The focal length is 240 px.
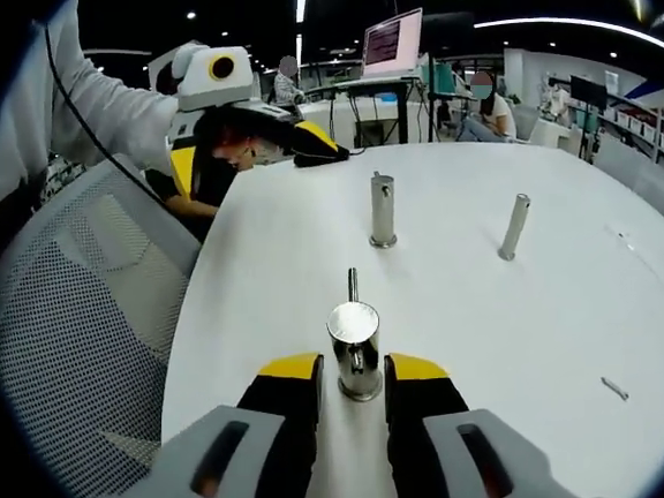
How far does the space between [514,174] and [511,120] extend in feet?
5.895

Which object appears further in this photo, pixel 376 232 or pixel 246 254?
pixel 246 254

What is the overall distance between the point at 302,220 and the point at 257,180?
0.210 meters

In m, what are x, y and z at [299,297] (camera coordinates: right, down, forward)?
(-0.026, 0.038, 0.186)

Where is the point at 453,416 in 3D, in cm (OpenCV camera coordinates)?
(3.5, 4.9, 5.2)

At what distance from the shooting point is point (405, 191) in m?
0.318

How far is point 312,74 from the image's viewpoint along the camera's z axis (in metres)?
4.403

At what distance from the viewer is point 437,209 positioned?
27.1 cm

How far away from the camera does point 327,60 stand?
4.269 metres

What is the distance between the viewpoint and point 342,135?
1767 mm

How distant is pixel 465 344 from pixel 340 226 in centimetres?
17.4

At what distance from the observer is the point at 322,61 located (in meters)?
4.281

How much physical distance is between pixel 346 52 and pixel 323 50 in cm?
52.3

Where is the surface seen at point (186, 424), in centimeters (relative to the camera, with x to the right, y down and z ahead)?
(-9.4, 11.0, 10.2)

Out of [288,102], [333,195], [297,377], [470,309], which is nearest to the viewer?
[297,377]

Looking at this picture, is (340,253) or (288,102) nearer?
(340,253)

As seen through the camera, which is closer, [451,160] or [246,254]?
[246,254]

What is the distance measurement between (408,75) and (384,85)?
0.263 feet

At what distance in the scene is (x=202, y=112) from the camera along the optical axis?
184mm

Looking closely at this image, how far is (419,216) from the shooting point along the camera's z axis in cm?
26.2

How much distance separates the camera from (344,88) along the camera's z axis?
1.677ft

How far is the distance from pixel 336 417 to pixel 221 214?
0.313 metres

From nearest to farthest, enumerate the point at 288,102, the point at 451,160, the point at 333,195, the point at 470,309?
1. the point at 470,309
2. the point at 333,195
3. the point at 451,160
4. the point at 288,102
